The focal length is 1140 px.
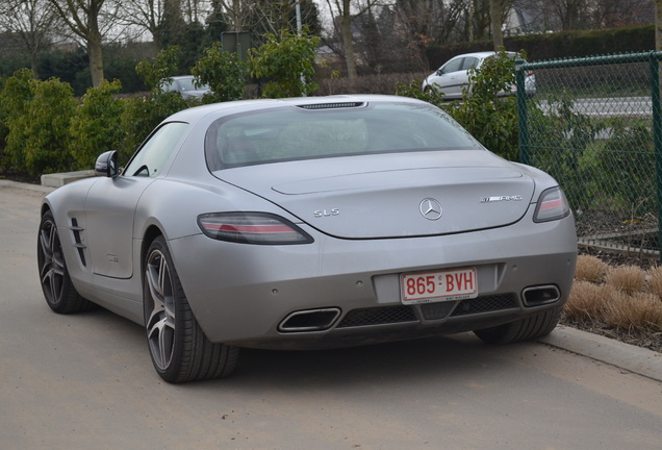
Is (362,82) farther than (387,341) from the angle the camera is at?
Yes

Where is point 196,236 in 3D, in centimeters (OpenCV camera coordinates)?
(-60, 5, 505)

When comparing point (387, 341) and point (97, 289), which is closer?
point (387, 341)

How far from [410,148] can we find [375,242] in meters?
0.99

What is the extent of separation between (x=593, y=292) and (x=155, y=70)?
10.7 meters

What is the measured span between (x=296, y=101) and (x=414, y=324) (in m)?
1.74

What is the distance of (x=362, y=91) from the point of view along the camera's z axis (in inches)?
1377

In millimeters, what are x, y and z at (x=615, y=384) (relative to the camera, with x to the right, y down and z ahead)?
(1297, 728, 5172)

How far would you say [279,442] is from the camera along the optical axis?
4430mm

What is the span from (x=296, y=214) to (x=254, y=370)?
1128mm

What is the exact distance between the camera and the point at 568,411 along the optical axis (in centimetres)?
473

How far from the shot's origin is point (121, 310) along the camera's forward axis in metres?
6.44

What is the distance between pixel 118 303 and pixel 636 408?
3.00 metres

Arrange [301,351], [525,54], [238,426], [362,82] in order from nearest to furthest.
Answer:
[238,426] → [301,351] → [525,54] → [362,82]

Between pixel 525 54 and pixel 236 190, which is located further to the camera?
pixel 525 54

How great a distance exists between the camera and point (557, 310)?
5754 mm

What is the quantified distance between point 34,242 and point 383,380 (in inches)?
285

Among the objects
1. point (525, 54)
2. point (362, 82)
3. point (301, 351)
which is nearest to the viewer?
point (301, 351)

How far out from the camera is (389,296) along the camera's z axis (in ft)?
16.0

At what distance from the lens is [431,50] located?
48.6 metres

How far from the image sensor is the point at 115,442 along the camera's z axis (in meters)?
4.54

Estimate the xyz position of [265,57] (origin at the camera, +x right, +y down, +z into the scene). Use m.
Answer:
(-0.76, -1.95, 13.26)

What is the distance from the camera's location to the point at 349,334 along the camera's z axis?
16.3 feet
